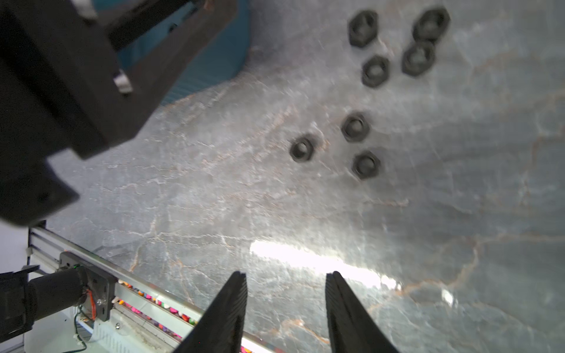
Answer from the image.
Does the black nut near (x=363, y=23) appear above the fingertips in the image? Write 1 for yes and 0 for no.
1.
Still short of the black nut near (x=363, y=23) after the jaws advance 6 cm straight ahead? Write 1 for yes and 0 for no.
1
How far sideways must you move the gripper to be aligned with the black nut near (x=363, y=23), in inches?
2.7 in to the right, more or less.
